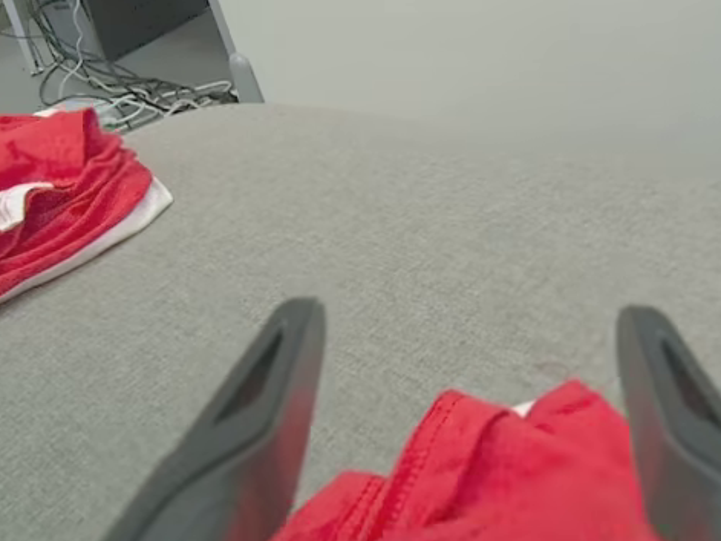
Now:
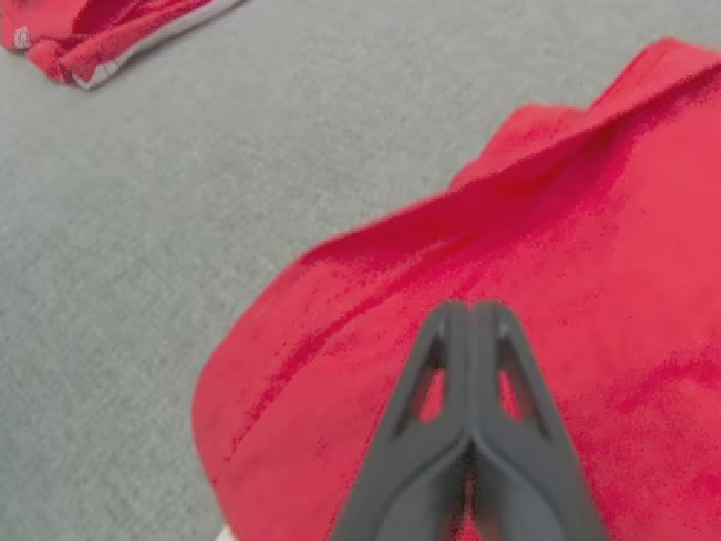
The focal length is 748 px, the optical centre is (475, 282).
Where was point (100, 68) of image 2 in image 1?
out of view
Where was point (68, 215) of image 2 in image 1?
out of view
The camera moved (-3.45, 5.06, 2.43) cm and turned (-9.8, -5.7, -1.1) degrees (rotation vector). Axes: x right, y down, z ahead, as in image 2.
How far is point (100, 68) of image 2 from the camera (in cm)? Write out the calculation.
Match in image 1: out of view, so can't triangulate
Depth ≈ 32.5 cm
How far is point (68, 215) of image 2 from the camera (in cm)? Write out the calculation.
Match in image 1: out of view, so can't triangulate
Depth ≈ 26.0 cm
